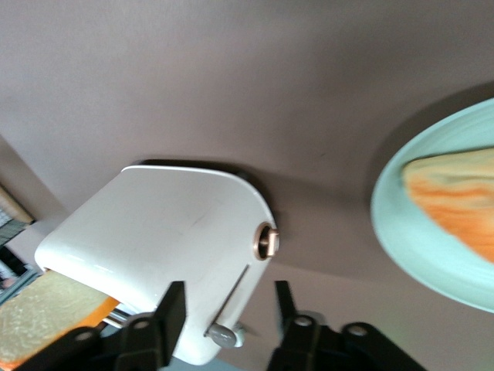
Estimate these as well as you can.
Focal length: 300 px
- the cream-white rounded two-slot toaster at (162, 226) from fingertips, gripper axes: 0.071m left, 0.002m up, 0.115m forward
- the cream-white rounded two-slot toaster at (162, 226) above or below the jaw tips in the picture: above
